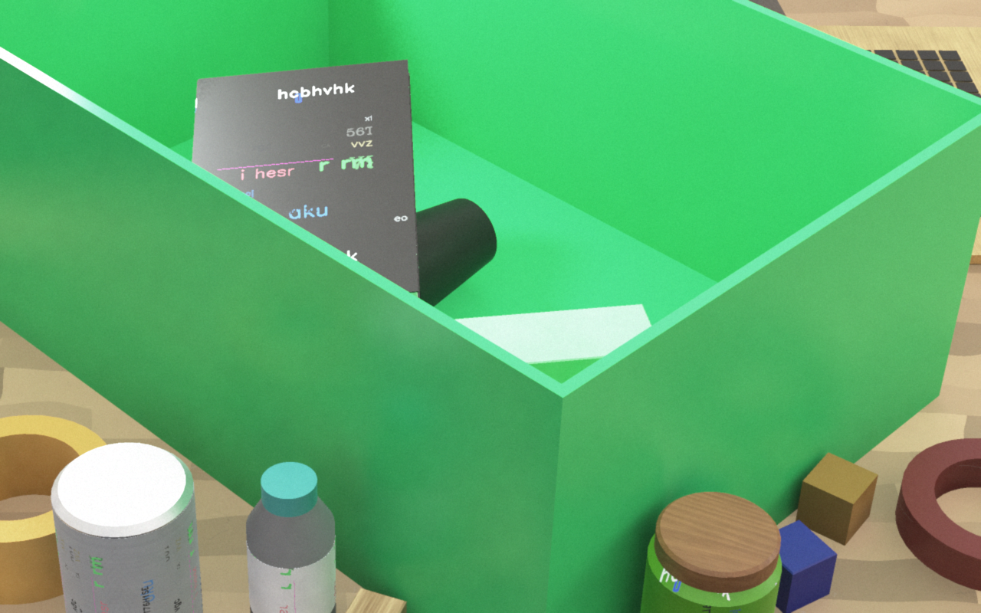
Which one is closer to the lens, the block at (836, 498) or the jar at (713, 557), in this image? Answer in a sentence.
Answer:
For the block at (836, 498) versus the jar at (713, 557), closer to the camera is the jar.
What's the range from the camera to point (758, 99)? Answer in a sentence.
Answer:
From the look of it, point (758, 99) is 124.2cm from the camera.
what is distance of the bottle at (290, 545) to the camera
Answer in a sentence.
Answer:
Along the camera's viewing axis, the bottle at (290, 545) is 99.6cm out.
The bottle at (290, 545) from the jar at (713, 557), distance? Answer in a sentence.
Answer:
The vector from the bottle at (290, 545) to the jar at (713, 557) has a length of 22.4cm.
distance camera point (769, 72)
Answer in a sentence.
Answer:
In this image, the depth of point (769, 72) is roughly 122.5cm.
